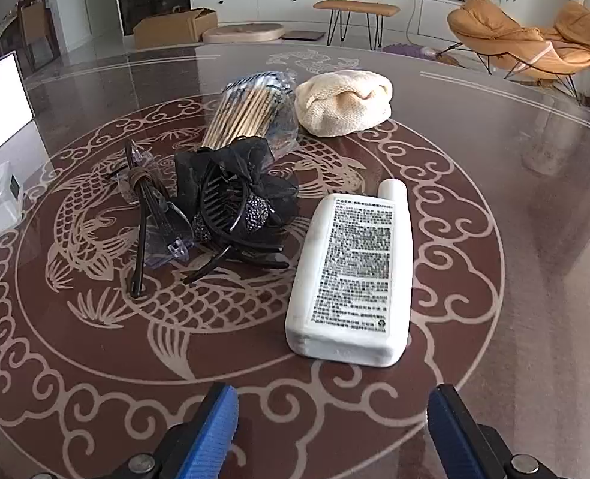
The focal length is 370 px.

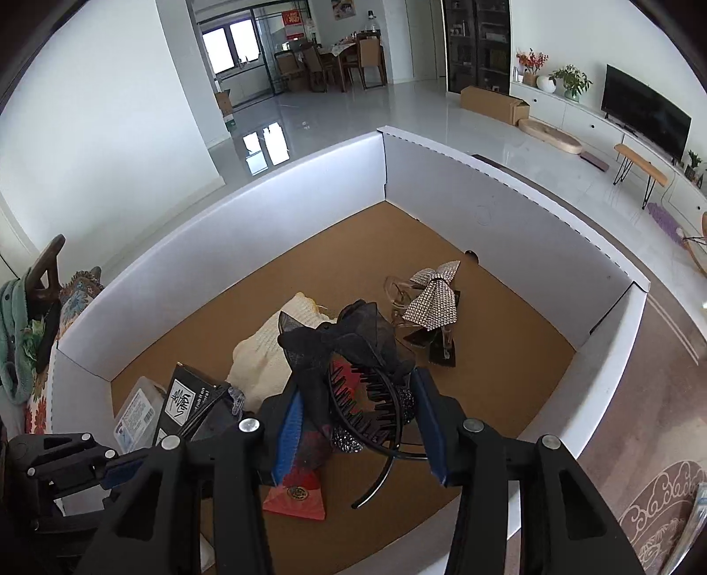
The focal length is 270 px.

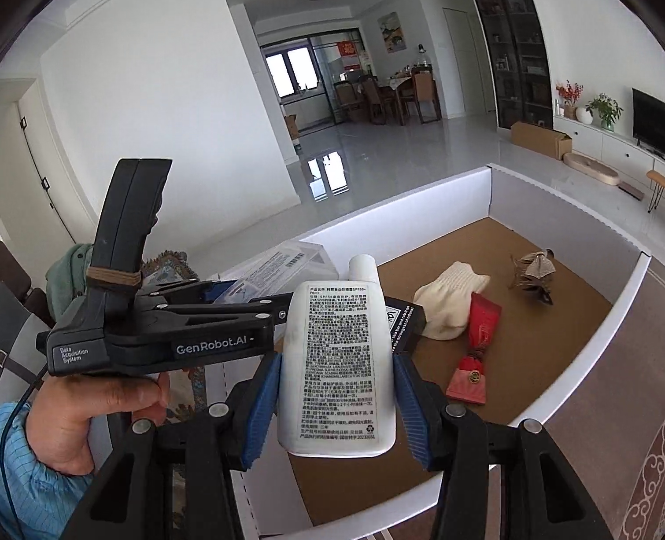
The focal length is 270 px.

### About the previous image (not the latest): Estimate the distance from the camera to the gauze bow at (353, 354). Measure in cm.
11.4

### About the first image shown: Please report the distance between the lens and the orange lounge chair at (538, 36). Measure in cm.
115.4

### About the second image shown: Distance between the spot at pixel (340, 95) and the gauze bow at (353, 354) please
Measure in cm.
379.8

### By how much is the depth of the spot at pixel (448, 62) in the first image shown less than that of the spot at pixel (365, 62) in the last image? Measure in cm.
222.4

